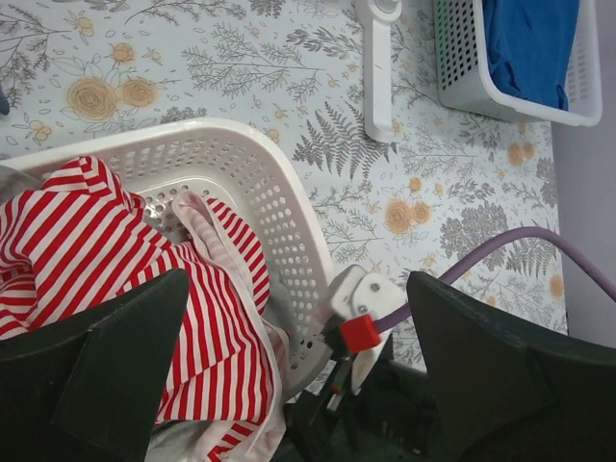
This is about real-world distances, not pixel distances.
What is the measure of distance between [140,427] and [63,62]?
0.349 metres

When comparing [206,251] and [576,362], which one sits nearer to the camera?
[576,362]

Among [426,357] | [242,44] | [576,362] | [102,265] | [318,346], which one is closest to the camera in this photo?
[576,362]

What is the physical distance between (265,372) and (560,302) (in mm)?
600

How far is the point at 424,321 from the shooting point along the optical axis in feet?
0.428

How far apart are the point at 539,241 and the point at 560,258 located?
0.222ft

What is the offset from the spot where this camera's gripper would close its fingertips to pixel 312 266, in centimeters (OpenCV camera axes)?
(1.2, 1.0, 18.9)

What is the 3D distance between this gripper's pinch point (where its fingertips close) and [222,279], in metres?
0.151

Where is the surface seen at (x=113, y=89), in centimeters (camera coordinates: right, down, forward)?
(-17.5, -13.5, 34.9)

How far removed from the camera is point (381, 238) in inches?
18.86

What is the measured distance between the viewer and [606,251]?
2.102 feet

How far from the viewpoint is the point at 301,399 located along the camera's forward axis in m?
0.258

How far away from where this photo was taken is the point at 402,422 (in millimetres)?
255

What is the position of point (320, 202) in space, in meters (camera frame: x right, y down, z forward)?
(0.023, -0.037, 0.442)

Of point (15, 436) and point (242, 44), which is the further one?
point (242, 44)

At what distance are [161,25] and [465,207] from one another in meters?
0.456

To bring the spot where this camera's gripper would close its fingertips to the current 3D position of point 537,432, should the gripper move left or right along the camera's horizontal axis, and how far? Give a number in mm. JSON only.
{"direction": "right", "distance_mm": 46}

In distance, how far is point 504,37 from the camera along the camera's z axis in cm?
47.0

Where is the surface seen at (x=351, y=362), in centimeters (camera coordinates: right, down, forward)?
(3.6, 8.9, 26.1)

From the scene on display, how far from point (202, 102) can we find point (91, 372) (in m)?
0.351

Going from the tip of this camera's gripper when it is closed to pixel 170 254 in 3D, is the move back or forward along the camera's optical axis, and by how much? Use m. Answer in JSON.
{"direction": "forward", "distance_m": 0.126}

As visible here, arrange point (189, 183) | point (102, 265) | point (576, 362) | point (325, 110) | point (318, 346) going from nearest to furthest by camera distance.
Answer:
point (576, 362) → point (102, 265) → point (318, 346) → point (189, 183) → point (325, 110)

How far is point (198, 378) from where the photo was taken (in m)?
0.254

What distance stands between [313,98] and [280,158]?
6.32 inches

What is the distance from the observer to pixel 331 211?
0.448 m

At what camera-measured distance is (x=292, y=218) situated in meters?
0.342

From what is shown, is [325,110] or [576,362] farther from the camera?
[325,110]
